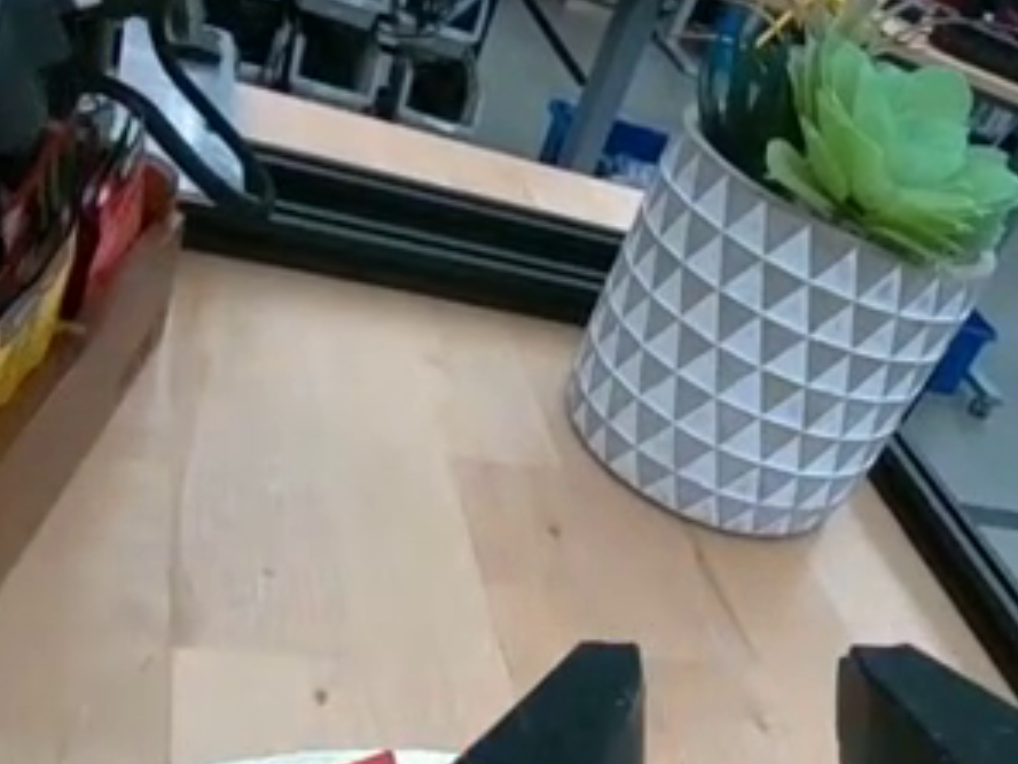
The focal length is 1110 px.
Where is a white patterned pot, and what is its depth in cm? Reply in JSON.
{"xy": [768, 332], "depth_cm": 37.6}
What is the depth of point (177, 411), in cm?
35.9
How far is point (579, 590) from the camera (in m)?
0.369
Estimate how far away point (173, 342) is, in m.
0.387
